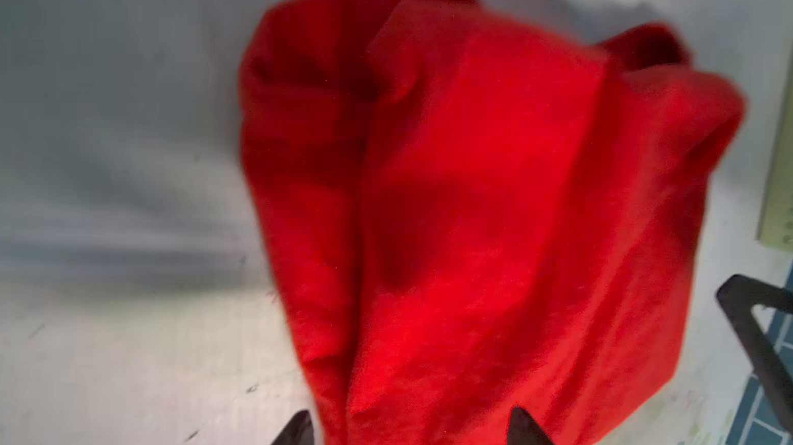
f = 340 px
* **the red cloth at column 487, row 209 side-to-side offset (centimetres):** right: 3
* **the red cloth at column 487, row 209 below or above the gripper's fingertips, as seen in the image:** above
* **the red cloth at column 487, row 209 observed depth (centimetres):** 13
